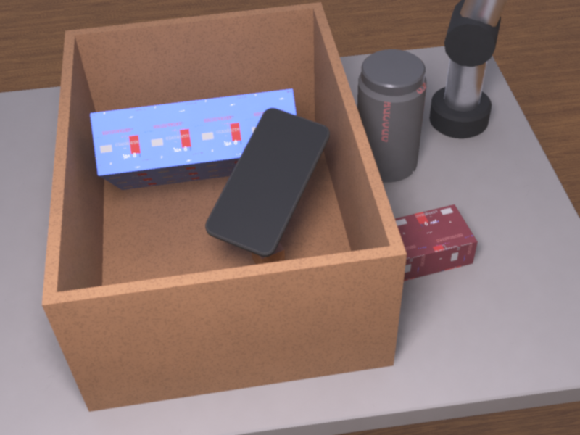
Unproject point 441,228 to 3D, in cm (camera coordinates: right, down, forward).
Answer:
(16.4, 1.2, 83.9)

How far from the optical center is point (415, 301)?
821 millimetres

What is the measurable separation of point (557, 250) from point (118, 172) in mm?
487

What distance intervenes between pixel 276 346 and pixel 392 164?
304mm

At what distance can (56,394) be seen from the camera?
0.76 meters

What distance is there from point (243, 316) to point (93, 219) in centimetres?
26.3

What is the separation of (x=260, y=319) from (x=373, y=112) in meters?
0.31

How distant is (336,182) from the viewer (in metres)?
0.91

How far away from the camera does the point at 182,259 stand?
2.848 feet

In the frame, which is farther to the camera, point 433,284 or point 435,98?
point 435,98

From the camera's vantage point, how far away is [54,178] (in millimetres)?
721

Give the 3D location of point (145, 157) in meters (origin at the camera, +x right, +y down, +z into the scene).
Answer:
(-0.148, -0.061, 0.788)

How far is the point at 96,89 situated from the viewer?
0.94 m

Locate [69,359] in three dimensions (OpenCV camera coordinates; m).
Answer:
(-0.194, 0.124, 0.677)

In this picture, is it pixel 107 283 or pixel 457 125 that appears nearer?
pixel 107 283

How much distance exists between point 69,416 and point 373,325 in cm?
30.4

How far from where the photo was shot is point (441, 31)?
7.865 feet

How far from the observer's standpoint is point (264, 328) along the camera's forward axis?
68.9 cm

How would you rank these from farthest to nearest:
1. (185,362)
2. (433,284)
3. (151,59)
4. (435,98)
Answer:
(435,98), (151,59), (433,284), (185,362)

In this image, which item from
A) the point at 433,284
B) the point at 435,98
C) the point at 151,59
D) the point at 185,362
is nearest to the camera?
the point at 185,362

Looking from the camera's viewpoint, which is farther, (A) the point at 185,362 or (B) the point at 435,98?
(B) the point at 435,98

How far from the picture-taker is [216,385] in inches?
29.28

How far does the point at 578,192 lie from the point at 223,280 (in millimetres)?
1484
